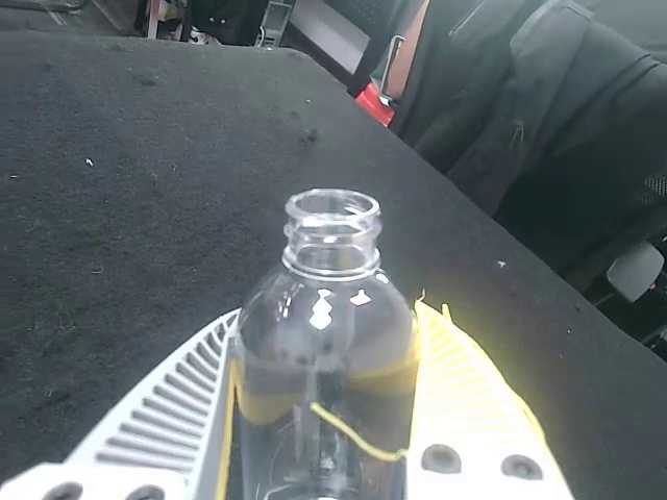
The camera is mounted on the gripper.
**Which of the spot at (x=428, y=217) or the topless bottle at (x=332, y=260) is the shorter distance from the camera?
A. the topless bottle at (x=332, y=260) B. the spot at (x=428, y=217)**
A.

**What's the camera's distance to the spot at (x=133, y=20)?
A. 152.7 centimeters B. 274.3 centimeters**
A.

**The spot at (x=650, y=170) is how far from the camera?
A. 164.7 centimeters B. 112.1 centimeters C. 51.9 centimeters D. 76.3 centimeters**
C.

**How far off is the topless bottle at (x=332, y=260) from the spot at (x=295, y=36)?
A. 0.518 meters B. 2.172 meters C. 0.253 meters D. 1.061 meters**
B.

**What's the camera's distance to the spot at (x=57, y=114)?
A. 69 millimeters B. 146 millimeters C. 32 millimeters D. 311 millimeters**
D.

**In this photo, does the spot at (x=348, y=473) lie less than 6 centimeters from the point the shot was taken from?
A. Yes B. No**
B.

